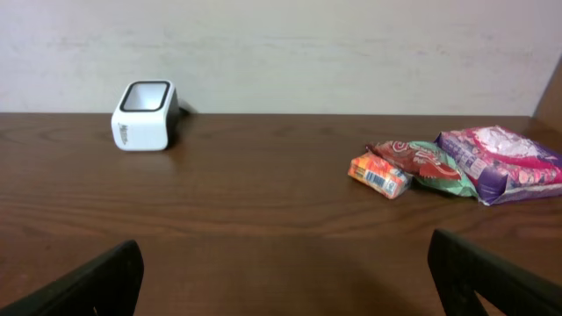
Question: What's the distance to the spot at pixel x=403, y=94 from the camera position?
Answer: Approx. 60.4 cm

Question: What's the distance to the spot at pixel x=25, y=21 from the camera position?
Answer: Approx. 53.5 cm

Question: What's the distance to the spot at pixel x=434, y=41 from the camera position?
Answer: Approx. 55.1 cm

Question: What's the distance to the spot at pixel x=219, y=228 from the camera position?
Answer: Approx. 33.4 cm

Question: What's the distance to the spot at pixel x=266, y=25 from the camera position?
Answer: Approx. 53.7 cm

Question: What's the distance to the spot at pixel x=216, y=133 from the camera position?
Answer: Approx. 54.2 cm

Question: In the actual world, the spot at pixel x=216, y=133 is how far from the spot at pixel x=403, y=94?
Answer: Approx. 39.9 cm

Question: Has the spot at pixel x=248, y=244 got more than 73 cm of space between it and the camera?
Answer: No

